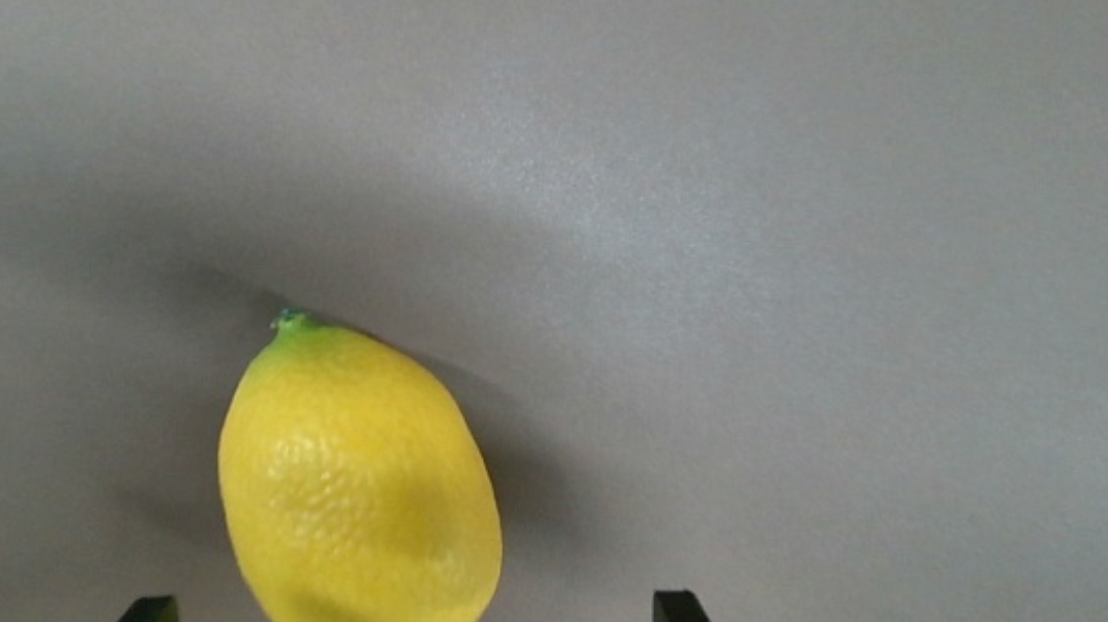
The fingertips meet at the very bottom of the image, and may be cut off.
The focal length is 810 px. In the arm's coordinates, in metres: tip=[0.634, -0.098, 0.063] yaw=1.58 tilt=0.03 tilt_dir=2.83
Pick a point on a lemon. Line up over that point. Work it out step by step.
Lemon: pixel (357, 496)
Going straight down, the gripper lands at: (421, 575)
Offset right in the image ≈ -0.014 m
Offset up in the image ≈ 0.018 m
Image right, in the arm's axes = (cos(yaw), sin(yaw)) = (cos(1.58), sin(1.58)) = (-0.009, 1.000)
Image up, in the arm's axes = (-sin(yaw), cos(yaw)) = (-1.000, -0.009)
Move = offset right × image right + offset up × image up = -0.014 × (-0.009, 1.000) + 0.018 × (-1.000, -0.009) = (-0.018, -0.014) m
New position = tip + move = (0.634, -0.098) + (-0.018, -0.014) = (0.616, -0.112) m
Length of the move = √((-0.018)² + (-0.014)²) = 0.023 m
Lined up before moving (within 0.02 m)? 0.023 ≥ 0.02, so no
